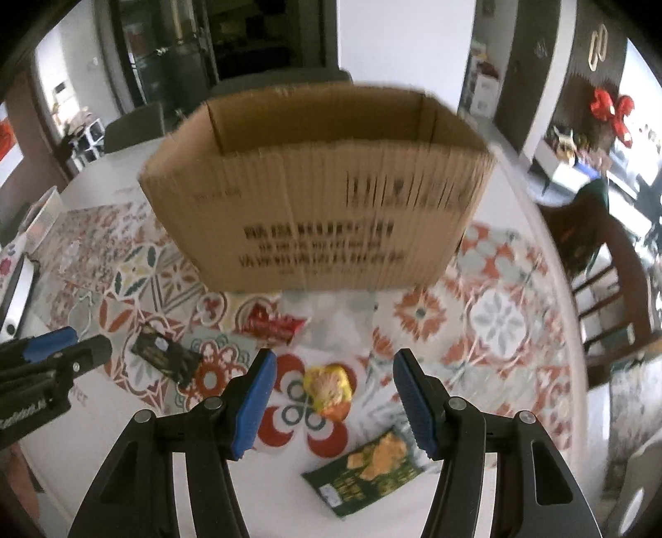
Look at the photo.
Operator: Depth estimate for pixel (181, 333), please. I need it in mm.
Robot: 225 millimeters.
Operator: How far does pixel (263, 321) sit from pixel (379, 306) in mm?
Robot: 108 millimeters.
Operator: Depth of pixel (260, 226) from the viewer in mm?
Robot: 164 millimeters.
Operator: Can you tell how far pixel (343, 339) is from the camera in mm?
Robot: 223 millimeters.
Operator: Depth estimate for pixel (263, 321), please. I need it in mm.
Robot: 213 millimeters.
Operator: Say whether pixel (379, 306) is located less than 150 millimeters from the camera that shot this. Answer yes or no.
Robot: No.
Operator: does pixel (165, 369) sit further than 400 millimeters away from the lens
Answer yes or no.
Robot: No.
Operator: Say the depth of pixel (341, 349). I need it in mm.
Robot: 218 millimeters.
